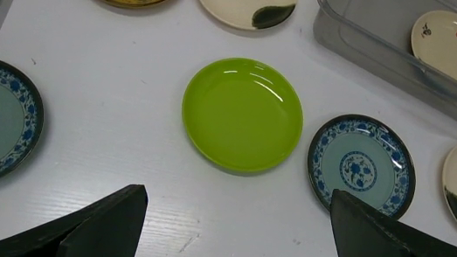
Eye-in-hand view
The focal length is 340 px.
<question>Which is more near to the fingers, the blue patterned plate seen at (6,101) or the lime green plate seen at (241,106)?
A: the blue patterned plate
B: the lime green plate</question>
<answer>B</answer>
